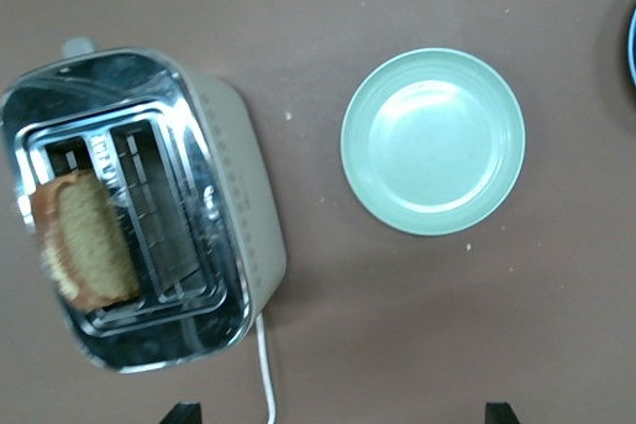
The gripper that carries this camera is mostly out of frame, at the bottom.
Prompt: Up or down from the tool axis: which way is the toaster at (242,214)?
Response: up

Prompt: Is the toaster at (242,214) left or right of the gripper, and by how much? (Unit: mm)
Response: left: 103 mm

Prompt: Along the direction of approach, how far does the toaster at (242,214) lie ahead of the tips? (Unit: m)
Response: 0.248 m

